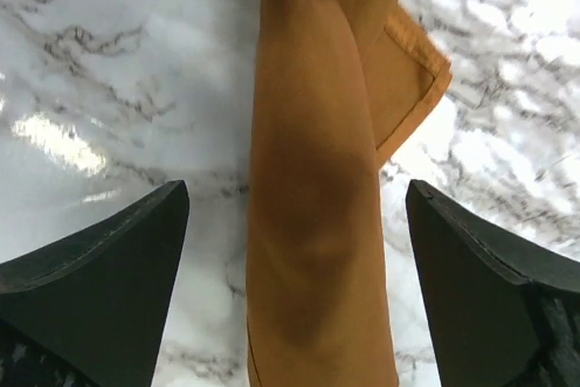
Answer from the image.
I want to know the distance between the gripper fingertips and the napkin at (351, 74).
about 4.9 centimeters

